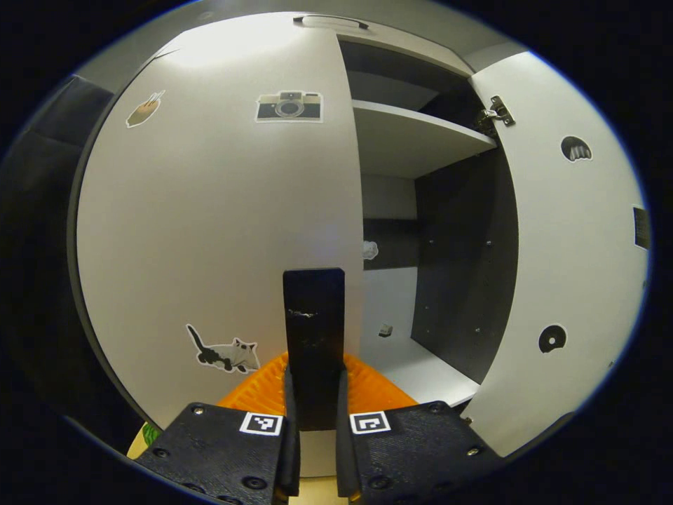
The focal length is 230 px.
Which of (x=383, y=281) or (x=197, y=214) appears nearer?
(x=197, y=214)

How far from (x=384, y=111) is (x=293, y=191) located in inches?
5.95

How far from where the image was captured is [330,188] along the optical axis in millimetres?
141

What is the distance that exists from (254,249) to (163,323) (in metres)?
0.10

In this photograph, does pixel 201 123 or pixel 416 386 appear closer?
pixel 201 123

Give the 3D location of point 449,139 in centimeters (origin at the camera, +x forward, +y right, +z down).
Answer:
(23.9, 15.7, -17.2)

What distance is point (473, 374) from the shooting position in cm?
28.1

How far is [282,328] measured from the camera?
0.474ft

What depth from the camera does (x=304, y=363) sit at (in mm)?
111

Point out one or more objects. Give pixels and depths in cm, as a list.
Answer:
- black handle (315, 337): 11.0 cm

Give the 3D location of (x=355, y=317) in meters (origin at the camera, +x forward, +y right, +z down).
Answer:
(0.151, 0.014, 0.052)

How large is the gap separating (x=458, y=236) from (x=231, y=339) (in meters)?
0.37

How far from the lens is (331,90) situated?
137 mm

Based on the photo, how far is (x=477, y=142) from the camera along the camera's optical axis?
232mm

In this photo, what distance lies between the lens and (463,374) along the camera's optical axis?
0.31 m

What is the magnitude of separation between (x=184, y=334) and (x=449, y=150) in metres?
0.41

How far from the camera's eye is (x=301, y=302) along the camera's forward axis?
0.355 feet

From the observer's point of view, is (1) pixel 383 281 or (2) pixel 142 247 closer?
(2) pixel 142 247
